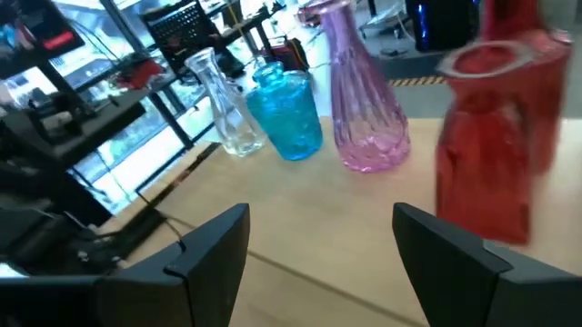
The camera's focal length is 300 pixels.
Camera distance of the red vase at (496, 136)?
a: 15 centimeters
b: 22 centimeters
a
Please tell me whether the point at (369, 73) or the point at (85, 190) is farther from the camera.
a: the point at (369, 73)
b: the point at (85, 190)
b
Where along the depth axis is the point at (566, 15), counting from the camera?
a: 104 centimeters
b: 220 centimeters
b
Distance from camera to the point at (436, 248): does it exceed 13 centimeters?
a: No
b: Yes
a
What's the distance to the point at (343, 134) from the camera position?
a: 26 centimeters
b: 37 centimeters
a
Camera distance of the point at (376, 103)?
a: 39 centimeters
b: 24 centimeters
b
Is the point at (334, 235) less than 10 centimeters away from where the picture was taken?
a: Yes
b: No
b
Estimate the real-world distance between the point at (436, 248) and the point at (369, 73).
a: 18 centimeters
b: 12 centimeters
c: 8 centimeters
a
